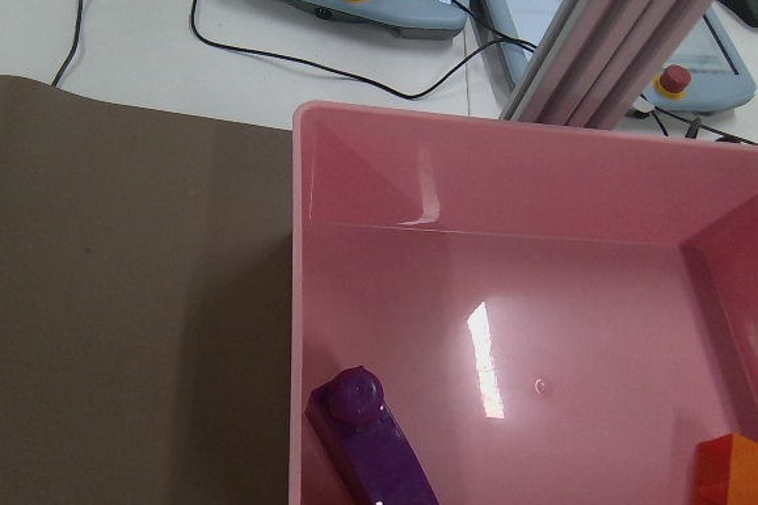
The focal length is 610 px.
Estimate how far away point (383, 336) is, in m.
0.370
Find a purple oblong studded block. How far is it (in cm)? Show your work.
Location: (371, 453)
Endpoints: (347, 484), (411, 449)
Span in pixels = √((411 − 347)² + (484 − 449)²) = 73 px
Real span ≈ 3.6 cm
Distance from the camera = focal length × real span ÷ span in pixels = 610 × 3.6 ÷ 73 = 30.1 cm
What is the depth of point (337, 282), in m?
0.381
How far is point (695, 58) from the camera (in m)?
0.699
